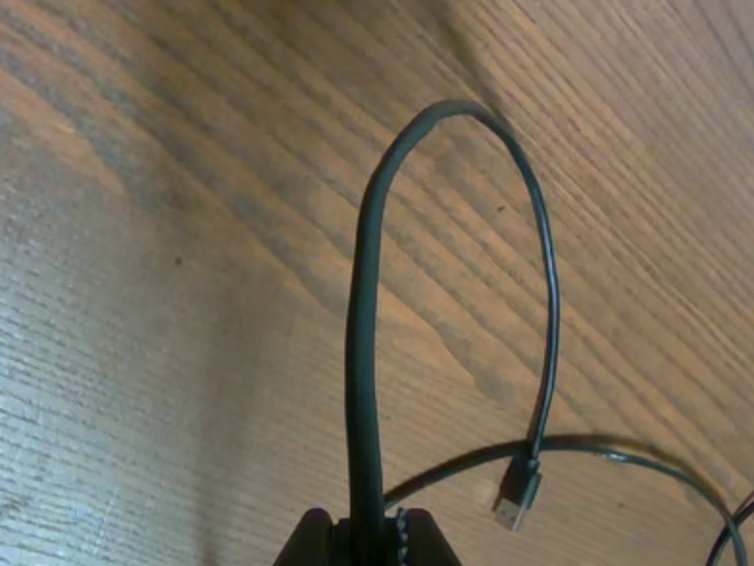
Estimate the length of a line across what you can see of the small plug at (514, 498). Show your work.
Physical span: about 3.7 cm
Opposite edges: (506, 527), (528, 457)
Apparent span = sqrt((528 - 506)^2 + (527 - 457)^2) = 73 px
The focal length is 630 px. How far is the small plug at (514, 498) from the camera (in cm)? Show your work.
Depth = focal length * physical span / apparent span = 630 * 3.7 / 73 = 31.9 cm
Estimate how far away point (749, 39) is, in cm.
29.7
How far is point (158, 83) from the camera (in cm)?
19.6
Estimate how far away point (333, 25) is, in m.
0.215
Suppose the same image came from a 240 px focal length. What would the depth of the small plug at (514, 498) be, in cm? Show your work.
Depth = focal length * physical span / apparent span = 240 * 3.7 / 73 = 12.2 cm
